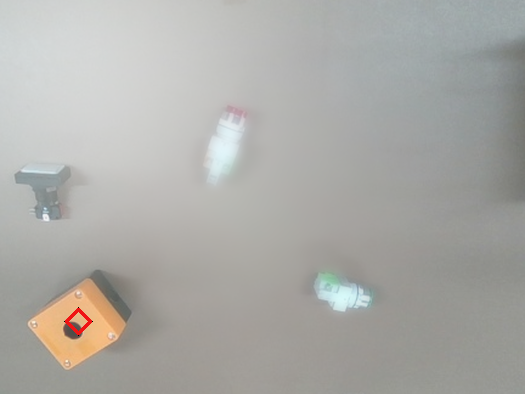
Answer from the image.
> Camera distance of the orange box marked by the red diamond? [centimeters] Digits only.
51.4
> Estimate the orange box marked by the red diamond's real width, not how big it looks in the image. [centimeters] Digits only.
9.5
